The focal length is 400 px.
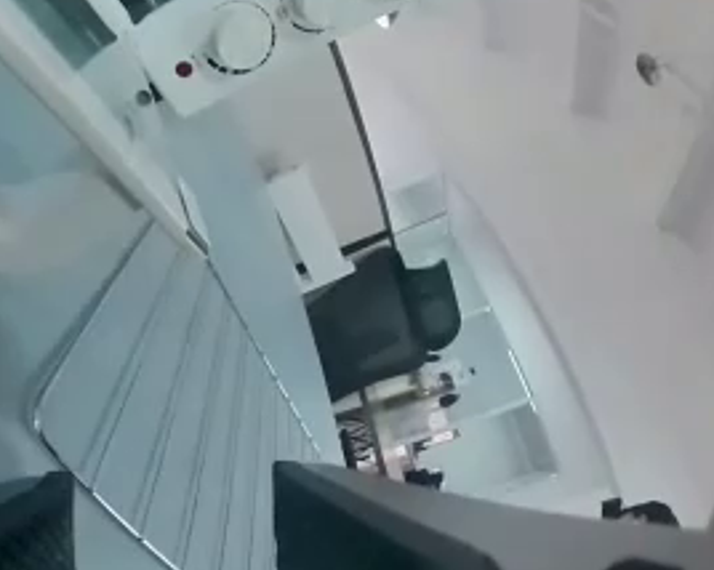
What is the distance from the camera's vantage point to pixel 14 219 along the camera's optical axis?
6.6 cm

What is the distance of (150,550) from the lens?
4.84 inches

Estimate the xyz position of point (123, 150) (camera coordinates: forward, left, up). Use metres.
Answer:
(0.070, 0.045, 0.028)

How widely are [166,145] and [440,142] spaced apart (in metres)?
4.254

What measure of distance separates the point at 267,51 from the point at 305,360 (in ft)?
1.275

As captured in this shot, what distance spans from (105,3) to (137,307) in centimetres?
20.1

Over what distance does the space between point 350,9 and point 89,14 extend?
0.177 meters

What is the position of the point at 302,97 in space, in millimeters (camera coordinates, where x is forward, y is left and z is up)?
(797, 91, 385)

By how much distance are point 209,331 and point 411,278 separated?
1192 mm

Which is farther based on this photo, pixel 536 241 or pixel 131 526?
pixel 536 241

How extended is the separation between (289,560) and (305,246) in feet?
3.159

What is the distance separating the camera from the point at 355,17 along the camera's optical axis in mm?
265

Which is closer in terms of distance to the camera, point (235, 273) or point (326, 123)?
point (235, 273)

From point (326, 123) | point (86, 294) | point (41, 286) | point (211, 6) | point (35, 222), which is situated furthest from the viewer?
point (326, 123)

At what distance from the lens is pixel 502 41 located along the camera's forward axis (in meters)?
4.021

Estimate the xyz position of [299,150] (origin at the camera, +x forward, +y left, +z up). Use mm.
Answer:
(900, 116, 305)

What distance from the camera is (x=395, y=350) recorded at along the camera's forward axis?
1.507m

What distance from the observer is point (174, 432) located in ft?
0.551

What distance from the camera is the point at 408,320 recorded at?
147.5 cm

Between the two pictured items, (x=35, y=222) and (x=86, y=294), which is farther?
(x=86, y=294)

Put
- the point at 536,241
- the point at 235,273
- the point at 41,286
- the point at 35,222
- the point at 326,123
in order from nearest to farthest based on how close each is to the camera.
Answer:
the point at 35,222
the point at 41,286
the point at 235,273
the point at 326,123
the point at 536,241

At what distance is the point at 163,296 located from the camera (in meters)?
0.201

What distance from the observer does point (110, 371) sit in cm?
13.3
